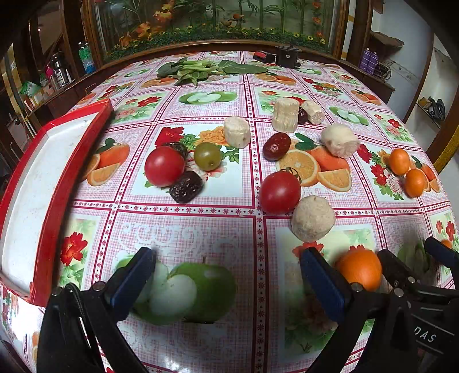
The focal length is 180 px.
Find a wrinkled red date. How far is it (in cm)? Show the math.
Pixel: (276, 147)
Opposite edges: (268, 138), (284, 154)
Apparent size = sqrt((284 - 268)**2 + (154 - 138)**2) = 23 px
Real size ~ 2.0 cm
Distance = focal length * real size / apparent size = 180 * 2.0 / 23 = 15.7 cm
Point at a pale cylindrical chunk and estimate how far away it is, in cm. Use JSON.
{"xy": [286, 108], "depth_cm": 15.8}
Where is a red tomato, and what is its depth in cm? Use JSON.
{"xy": [165, 165], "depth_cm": 12.4}
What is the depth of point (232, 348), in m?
0.077
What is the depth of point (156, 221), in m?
0.125
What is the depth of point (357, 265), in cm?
7.7
